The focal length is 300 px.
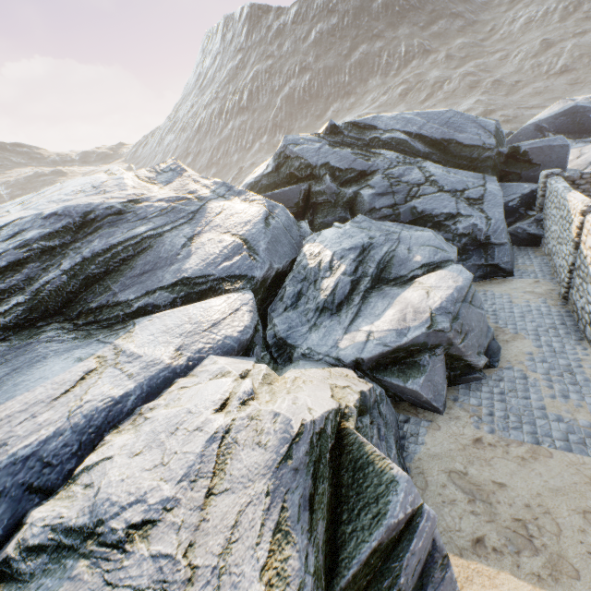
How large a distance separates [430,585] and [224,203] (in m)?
11.6

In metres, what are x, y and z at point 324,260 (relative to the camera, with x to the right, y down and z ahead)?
(0.99, -1.18, 10.08)

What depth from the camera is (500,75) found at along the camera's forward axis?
49219 millimetres

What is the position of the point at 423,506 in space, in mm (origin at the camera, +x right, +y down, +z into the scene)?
(1501, 2477, 3469)

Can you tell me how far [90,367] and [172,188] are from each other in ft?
28.6

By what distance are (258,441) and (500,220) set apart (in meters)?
12.9

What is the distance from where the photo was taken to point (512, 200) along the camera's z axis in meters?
14.4

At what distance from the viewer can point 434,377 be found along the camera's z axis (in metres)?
7.08

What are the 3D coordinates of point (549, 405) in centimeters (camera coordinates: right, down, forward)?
(585, 254, 679)

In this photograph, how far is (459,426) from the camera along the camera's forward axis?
22.3 feet

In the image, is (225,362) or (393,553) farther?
(225,362)

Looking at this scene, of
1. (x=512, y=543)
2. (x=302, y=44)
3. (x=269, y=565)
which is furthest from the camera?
(x=302, y=44)

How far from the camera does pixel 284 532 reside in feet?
9.32

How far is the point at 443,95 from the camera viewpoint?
2015 inches

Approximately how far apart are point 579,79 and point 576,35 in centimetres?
1691

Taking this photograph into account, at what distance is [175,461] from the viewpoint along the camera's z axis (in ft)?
12.2

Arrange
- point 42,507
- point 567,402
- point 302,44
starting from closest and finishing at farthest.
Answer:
1. point 42,507
2. point 567,402
3. point 302,44

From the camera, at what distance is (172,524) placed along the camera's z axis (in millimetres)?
3176

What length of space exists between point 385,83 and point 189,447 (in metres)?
81.8

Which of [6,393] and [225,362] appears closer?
[225,362]

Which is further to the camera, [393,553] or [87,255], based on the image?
[87,255]

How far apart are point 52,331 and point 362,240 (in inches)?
379

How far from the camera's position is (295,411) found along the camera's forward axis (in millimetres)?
3723
